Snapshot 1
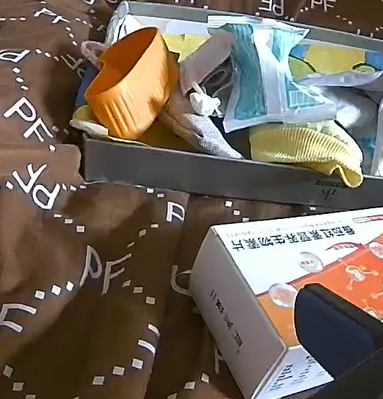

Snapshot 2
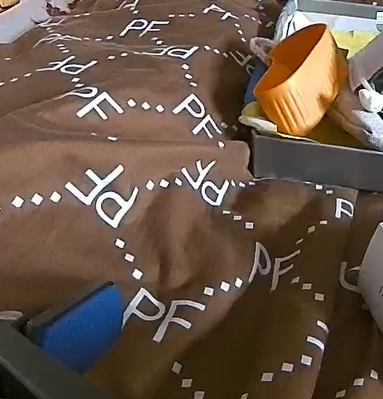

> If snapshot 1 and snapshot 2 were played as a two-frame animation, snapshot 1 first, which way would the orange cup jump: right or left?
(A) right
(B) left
A
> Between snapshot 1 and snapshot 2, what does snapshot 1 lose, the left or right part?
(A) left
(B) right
A
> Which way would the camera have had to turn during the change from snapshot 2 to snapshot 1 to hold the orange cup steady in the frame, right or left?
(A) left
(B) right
A
